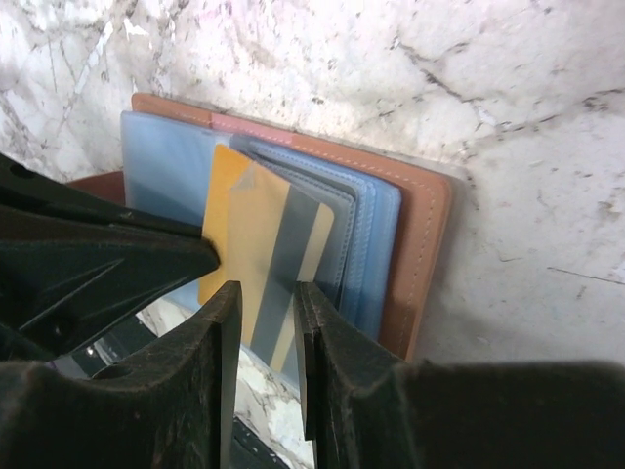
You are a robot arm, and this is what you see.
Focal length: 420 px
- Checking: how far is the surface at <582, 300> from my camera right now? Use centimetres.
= 10.8
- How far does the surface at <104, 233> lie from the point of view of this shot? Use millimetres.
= 152
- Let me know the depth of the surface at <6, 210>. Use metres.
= 0.138
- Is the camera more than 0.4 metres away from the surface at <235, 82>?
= no
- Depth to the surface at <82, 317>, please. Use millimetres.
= 168
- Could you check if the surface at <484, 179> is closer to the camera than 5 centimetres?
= no
